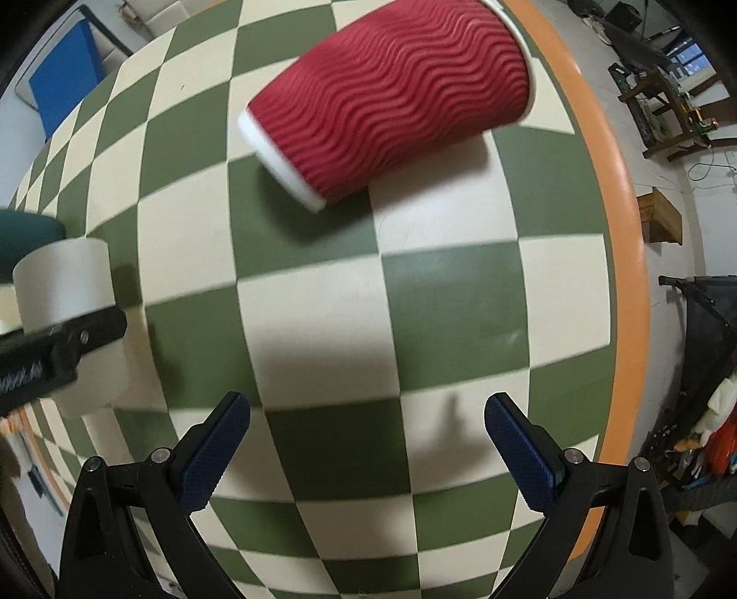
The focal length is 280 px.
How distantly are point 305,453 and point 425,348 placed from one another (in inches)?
4.05

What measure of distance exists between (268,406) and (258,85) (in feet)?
0.715

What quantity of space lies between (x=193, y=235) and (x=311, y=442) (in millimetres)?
152

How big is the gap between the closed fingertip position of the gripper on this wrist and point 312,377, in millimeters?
45

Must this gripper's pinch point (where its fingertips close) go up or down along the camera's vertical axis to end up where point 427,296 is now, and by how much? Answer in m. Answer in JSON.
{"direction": "up", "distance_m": 0.046}

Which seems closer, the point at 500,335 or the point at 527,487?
the point at 527,487

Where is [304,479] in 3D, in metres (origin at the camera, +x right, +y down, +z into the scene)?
(-0.043, 0.115, 0.169)

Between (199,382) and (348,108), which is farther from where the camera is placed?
(199,382)

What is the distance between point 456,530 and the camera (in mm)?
174

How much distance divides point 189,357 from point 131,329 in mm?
62

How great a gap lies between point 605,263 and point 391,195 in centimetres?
16.2

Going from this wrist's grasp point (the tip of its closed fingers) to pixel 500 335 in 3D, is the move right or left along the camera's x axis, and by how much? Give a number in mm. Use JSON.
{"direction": "right", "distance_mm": 79}

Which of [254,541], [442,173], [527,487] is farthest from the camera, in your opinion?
[254,541]

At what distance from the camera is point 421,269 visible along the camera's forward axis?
0.152 m

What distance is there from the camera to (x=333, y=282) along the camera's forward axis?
0.502ft

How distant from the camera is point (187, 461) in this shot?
2.40 inches

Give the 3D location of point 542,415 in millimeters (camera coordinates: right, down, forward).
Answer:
(122, 71, 159)

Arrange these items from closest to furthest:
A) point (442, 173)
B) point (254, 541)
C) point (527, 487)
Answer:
point (527, 487) → point (442, 173) → point (254, 541)

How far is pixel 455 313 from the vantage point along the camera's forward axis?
154mm

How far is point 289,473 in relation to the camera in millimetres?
168

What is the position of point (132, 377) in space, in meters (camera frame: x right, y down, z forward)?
(-0.185, 0.051, 0.164)

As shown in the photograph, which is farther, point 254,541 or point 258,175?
point 254,541

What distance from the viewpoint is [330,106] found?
0.265ft

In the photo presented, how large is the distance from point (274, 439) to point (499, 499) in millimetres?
178

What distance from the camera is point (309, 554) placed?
18.0cm

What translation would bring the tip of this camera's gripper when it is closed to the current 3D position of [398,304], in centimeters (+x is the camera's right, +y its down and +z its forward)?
(1.6, -4.1, 2.5)

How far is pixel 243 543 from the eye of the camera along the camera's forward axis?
182 millimetres
